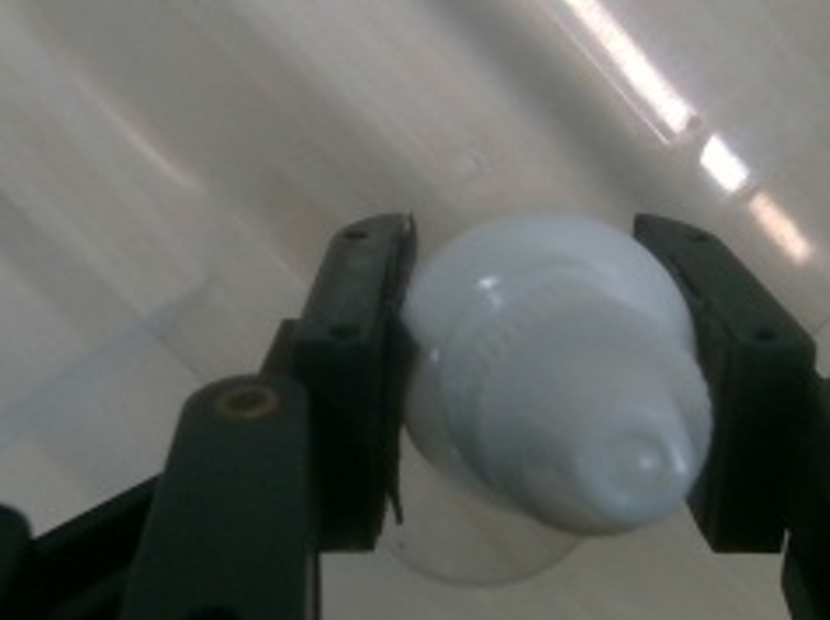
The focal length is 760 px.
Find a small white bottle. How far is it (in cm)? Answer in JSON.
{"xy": [548, 383], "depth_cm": 6.8}
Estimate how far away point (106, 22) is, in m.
0.15
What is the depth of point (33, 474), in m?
0.16
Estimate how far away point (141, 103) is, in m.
0.15
